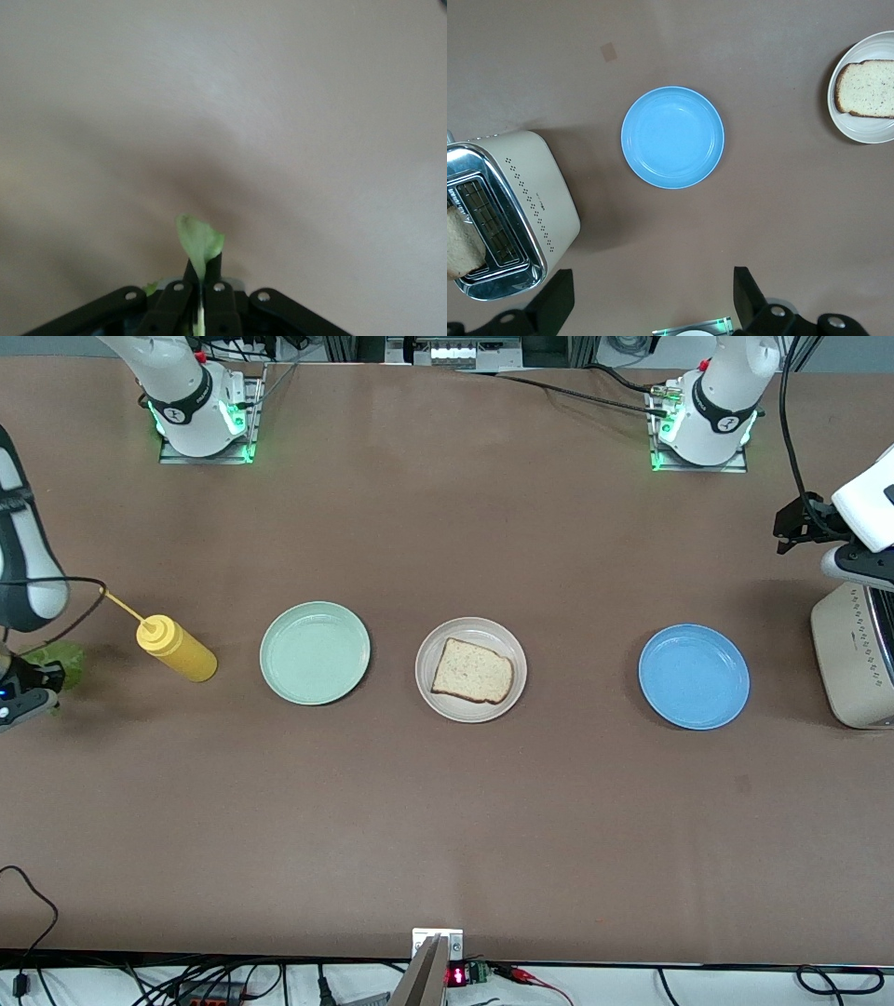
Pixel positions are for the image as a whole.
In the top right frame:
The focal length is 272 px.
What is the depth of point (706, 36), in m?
0.497
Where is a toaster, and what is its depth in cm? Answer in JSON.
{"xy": [531, 196], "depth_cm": 42.9}
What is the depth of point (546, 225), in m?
0.445
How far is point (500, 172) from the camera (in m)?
0.383
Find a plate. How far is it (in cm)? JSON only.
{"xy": [848, 128], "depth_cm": 52.5}
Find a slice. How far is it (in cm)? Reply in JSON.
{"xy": [866, 87], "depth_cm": 50.0}
